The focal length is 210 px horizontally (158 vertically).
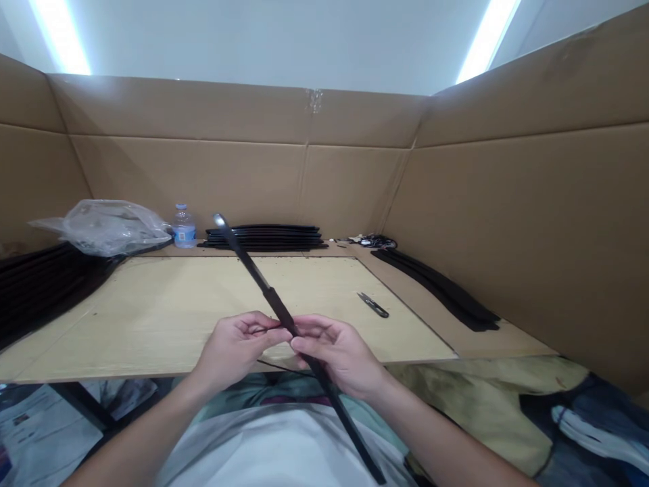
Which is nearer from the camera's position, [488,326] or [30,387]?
[488,326]

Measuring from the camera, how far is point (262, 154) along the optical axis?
2.160 feet

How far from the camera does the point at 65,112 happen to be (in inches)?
17.12

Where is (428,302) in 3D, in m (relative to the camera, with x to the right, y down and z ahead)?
(0.226, 0.179, 0.564)

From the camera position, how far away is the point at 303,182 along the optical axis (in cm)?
75.8

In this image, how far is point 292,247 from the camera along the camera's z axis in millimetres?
760

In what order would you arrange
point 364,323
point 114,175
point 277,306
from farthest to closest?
point 114,175, point 364,323, point 277,306

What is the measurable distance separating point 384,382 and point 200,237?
770mm

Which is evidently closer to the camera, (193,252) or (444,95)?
(193,252)

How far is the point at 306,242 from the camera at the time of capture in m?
0.793

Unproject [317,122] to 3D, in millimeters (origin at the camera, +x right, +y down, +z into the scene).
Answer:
(-26, -493, 666)

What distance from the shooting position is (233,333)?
0.747 feet

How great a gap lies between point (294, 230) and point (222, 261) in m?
0.297

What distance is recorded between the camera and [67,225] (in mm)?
360

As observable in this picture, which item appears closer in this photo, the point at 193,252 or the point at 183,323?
the point at 183,323

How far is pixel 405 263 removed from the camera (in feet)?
2.481

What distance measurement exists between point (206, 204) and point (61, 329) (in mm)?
581

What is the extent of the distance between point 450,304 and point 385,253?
307 millimetres

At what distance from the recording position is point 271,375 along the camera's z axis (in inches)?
19.51

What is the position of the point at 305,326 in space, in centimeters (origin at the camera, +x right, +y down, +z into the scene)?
(-2.7, 14.6, 28.6)

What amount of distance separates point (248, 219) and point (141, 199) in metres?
0.390

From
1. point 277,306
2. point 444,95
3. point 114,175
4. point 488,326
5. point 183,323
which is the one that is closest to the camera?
point 277,306

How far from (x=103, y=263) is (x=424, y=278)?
0.897 meters
